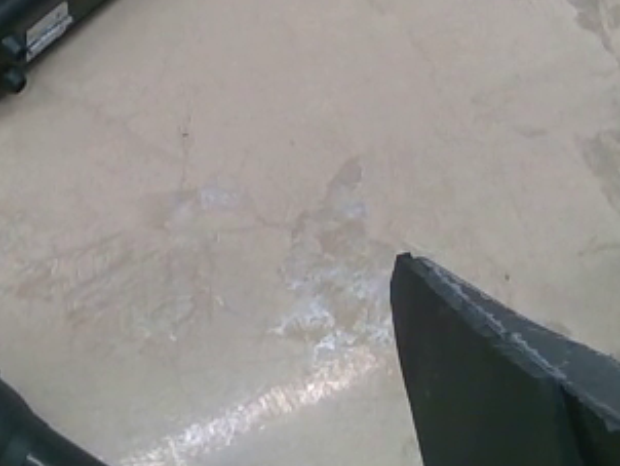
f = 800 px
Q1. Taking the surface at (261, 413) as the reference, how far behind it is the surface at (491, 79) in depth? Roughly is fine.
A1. 0.14 m

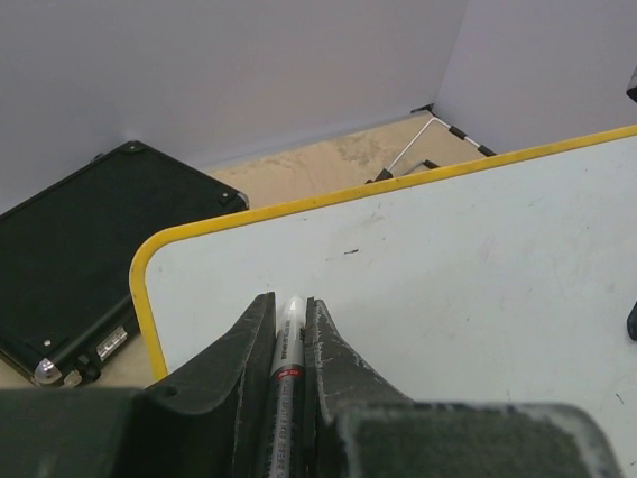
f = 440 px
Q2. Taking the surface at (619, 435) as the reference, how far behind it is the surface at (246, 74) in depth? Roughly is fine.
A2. 0.38 m

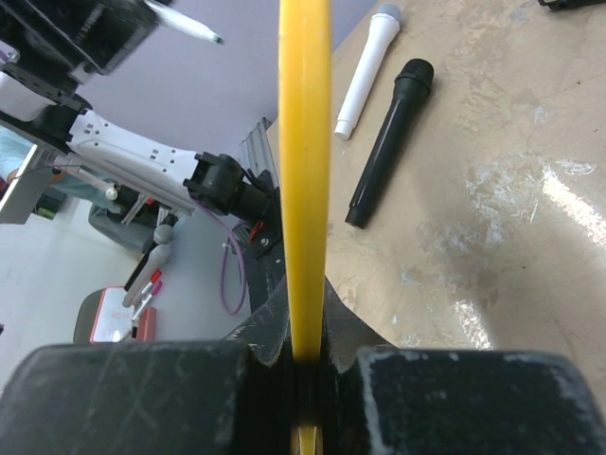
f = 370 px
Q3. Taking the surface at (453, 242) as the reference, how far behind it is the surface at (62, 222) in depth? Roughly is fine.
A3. 2.28 m

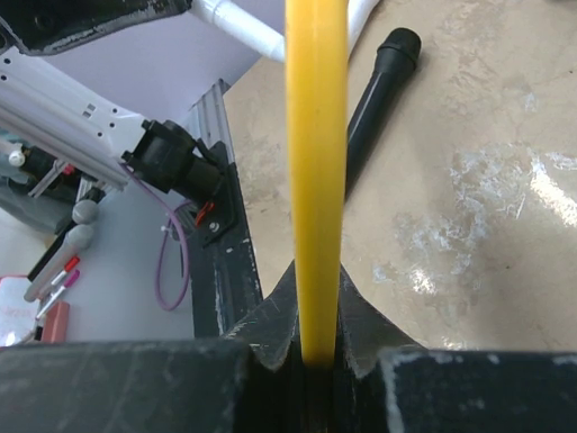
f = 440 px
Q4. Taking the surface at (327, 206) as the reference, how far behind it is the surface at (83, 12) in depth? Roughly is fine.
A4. 0.10 m

